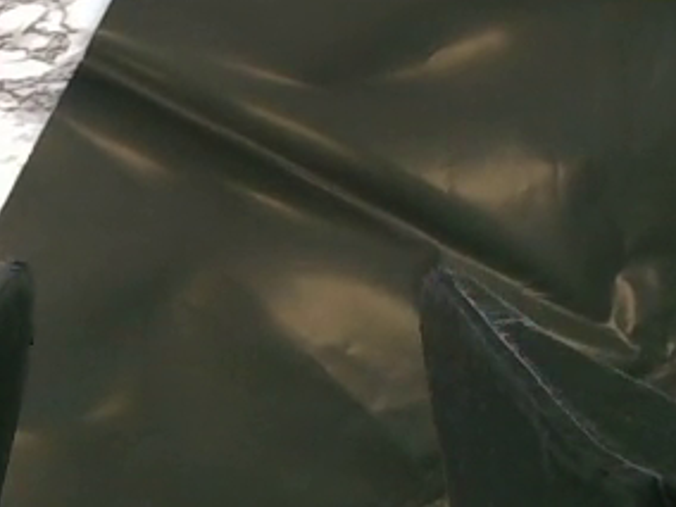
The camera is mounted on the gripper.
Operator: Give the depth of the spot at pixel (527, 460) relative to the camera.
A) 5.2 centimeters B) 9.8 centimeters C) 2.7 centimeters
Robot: B) 9.8 centimeters
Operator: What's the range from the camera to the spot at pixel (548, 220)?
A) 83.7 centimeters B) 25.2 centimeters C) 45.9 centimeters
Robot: C) 45.9 centimeters
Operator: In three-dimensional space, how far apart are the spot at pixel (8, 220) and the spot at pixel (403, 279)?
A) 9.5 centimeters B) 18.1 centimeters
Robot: B) 18.1 centimeters
